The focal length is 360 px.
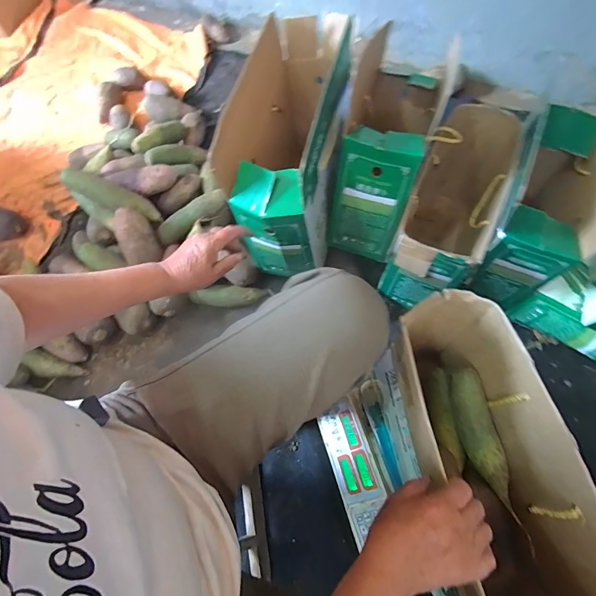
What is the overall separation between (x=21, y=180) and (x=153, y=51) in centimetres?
64.1

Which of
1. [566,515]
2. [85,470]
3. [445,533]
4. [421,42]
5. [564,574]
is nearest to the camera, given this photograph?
[85,470]

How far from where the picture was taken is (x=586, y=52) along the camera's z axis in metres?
0.93

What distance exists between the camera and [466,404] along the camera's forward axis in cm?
50.8

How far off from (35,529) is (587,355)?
2.929 feet

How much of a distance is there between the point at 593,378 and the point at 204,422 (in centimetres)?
79.2

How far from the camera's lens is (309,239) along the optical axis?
2.104 feet

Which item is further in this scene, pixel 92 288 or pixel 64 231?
pixel 64 231

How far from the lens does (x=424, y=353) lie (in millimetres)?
671

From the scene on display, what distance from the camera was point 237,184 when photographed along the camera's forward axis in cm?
57.4

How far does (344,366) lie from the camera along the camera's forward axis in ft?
1.27

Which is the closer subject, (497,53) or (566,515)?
(566,515)

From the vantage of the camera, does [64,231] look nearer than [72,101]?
Yes

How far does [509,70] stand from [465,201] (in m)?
0.46

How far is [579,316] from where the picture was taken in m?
0.68

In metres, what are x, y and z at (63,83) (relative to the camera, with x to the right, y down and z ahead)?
(-0.758, -0.693, 1.154)

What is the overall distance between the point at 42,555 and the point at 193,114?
1.09 m

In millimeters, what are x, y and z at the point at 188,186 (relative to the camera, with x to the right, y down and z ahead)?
(-273, -279, 890)

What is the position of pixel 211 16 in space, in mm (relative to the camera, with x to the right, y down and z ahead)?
(-298, -971, 1232)

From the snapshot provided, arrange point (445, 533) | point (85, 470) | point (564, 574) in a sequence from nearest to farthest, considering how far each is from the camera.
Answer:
point (85, 470) → point (445, 533) → point (564, 574)

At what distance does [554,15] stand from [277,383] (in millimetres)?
1151

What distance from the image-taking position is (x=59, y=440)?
0.767 ft

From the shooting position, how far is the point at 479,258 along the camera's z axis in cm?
59.2
